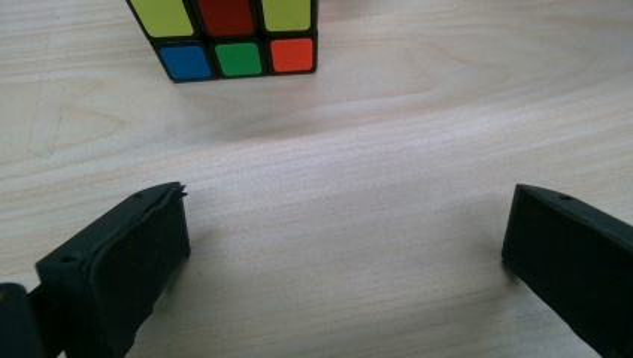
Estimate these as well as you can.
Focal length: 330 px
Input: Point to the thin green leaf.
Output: not visible
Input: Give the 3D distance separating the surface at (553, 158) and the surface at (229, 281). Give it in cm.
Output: around 11.4 cm
